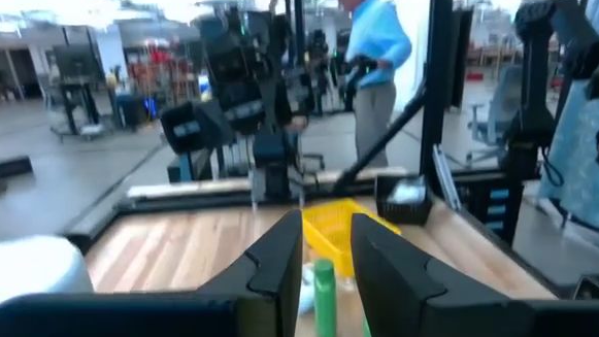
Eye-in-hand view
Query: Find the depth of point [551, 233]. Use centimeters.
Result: roughly 247.5 centimeters
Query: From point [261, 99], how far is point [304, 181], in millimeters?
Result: roughly 502 millimeters
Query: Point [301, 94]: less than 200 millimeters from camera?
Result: no
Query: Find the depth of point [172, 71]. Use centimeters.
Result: roughly 458.7 centimeters
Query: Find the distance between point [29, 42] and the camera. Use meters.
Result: roughly 4.425 meters
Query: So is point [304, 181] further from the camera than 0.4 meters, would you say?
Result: yes
